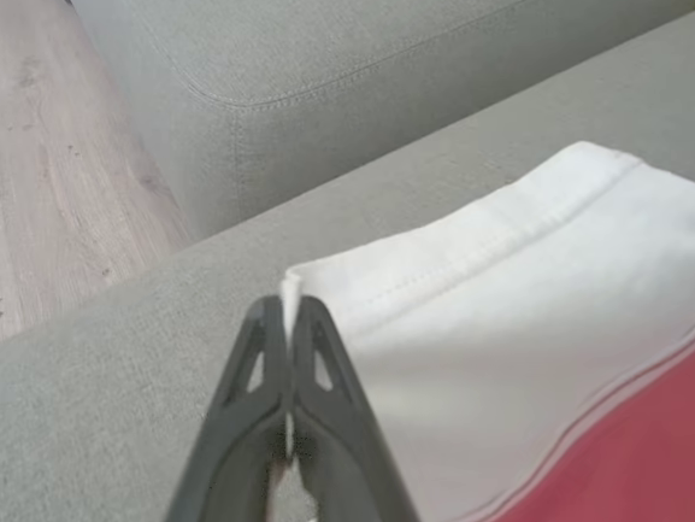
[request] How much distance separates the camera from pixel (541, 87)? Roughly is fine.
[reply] 42 centimeters
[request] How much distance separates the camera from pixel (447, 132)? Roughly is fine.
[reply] 40 centimeters
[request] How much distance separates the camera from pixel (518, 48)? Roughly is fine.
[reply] 56 centimeters
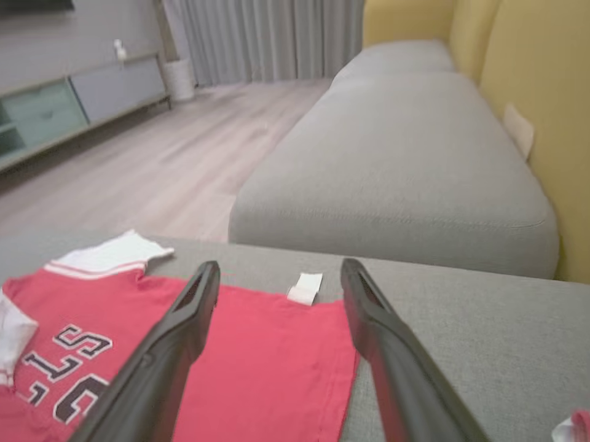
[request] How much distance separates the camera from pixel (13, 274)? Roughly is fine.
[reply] 40 centimeters
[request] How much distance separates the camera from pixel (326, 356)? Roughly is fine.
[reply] 24 centimeters
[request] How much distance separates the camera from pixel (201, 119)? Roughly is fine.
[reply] 255 centimeters
